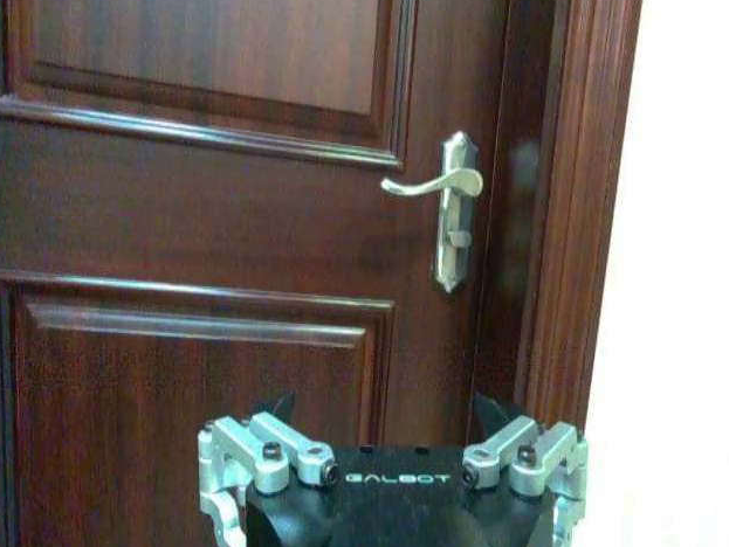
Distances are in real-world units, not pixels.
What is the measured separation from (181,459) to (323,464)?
0.402 m

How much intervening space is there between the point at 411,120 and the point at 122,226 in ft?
1.098

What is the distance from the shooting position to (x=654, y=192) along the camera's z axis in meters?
0.400

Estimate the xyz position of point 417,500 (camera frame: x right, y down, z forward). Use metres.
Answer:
(0.016, 0.052, 0.115)

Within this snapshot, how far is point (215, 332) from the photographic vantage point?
1.432 ft

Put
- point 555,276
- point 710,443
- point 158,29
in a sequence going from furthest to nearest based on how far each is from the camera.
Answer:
point 710,443, point 158,29, point 555,276

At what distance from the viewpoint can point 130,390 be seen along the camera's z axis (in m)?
0.431

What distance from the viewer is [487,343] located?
1.488ft

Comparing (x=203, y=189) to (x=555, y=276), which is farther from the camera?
(x=203, y=189)

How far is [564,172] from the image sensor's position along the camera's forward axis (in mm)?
368

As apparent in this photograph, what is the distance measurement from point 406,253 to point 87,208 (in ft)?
1.159

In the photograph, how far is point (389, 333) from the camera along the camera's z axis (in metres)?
0.467

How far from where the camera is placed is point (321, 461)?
0.124 metres

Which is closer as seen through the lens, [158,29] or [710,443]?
[158,29]

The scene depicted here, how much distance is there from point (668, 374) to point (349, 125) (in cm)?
41.8

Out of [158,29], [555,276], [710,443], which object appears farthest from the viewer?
[710,443]

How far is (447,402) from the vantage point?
488mm

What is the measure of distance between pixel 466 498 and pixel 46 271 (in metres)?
0.474

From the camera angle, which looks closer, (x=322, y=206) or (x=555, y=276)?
(x=555, y=276)

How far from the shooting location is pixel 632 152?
0.393m

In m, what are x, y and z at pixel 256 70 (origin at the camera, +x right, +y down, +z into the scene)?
(-0.119, -0.168, 0.419)

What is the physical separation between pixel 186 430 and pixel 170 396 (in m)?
0.036

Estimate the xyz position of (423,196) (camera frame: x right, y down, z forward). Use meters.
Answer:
(0.070, -0.069, 0.456)
